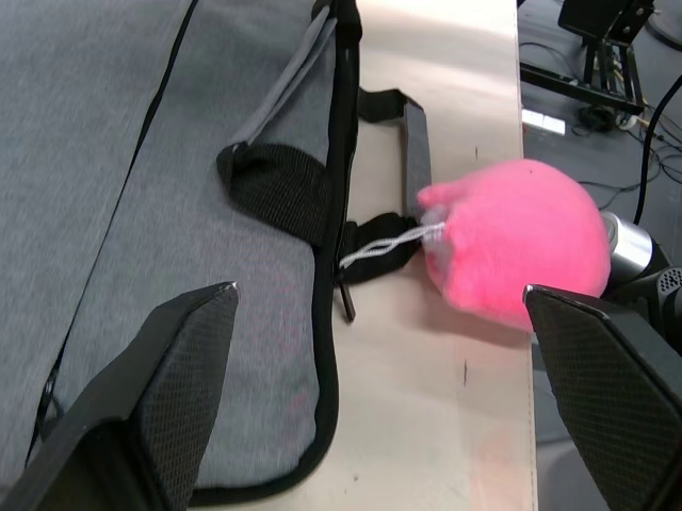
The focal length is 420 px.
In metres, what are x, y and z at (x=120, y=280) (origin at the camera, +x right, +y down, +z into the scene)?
(-0.084, 0.009, 0.159)

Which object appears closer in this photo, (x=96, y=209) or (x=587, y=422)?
(x=587, y=422)

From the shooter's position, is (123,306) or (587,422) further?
(123,306)

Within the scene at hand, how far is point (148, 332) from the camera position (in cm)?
7.1

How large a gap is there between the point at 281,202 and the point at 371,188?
69mm

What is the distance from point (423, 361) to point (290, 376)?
6.7 cm

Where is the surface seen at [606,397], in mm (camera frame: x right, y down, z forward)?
(46, 24, 71)

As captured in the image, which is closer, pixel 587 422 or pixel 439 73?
pixel 587 422

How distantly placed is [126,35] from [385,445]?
0.782 ft

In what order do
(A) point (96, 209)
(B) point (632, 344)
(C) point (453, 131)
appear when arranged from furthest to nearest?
(C) point (453, 131), (A) point (96, 209), (B) point (632, 344)

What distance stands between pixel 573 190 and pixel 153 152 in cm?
19.8

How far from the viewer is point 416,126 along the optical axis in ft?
0.858

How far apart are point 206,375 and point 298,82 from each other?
19.1cm

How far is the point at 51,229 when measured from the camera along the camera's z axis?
0.162 metres

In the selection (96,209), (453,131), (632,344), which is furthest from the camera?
(453,131)

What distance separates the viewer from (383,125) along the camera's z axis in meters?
0.281

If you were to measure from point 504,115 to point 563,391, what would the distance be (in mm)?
253

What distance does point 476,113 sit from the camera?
0.289 meters

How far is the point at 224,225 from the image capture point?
183 mm

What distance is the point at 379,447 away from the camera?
0.573 ft

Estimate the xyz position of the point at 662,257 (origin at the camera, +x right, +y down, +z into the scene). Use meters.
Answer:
(0.300, 0.000, 0.386)

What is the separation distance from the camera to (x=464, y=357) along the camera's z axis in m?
0.199

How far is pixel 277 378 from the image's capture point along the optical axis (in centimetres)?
16.0
